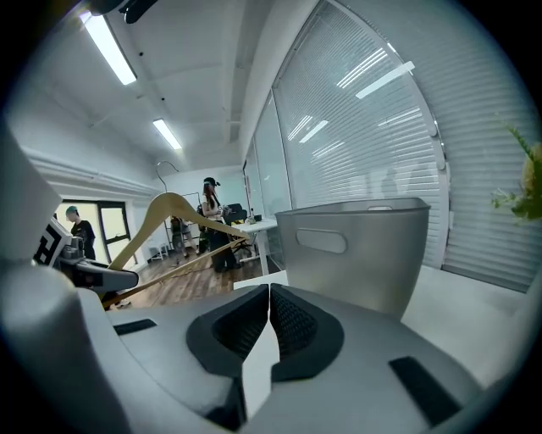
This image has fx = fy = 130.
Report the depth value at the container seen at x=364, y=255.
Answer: 0.4 feet
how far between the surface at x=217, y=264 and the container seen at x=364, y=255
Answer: 7.8 feet
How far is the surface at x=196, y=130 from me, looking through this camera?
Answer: 9.6 feet
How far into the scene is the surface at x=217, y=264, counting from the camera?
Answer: 6.9 feet
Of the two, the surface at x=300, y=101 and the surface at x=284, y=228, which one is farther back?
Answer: the surface at x=300, y=101
